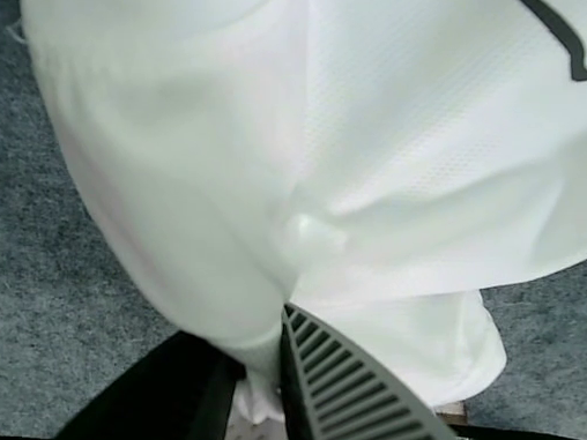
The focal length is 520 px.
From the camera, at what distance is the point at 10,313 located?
207 mm

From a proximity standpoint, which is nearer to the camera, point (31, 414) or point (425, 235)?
point (425, 235)

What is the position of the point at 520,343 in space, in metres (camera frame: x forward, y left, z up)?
(0.240, -0.102, -0.056)

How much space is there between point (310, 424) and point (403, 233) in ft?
0.335

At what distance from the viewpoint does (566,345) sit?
0.245m

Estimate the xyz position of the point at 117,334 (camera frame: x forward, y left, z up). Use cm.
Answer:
(21.8, 7.4, -4.8)

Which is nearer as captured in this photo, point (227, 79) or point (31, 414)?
point (227, 79)

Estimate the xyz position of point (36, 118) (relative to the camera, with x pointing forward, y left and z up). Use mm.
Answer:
(155, 77, 30)

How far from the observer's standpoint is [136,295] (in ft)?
0.674

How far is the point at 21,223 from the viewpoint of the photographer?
0.587 feet

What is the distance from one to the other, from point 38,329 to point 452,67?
0.186m

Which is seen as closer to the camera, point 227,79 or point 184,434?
point 184,434

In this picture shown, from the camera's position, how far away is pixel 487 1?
0.529 ft

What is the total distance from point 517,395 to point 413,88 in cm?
18.0

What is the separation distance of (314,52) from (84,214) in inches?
3.70

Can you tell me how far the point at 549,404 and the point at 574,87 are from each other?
0.174m

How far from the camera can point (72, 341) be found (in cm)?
21.9

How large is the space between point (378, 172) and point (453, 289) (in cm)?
5.7

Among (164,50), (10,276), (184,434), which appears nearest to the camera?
(184,434)

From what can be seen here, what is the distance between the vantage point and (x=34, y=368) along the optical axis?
9.01 inches

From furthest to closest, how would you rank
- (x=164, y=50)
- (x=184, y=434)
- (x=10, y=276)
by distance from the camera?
(x=10, y=276) > (x=164, y=50) > (x=184, y=434)

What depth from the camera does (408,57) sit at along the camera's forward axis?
0.165m

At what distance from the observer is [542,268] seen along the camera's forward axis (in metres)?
0.202
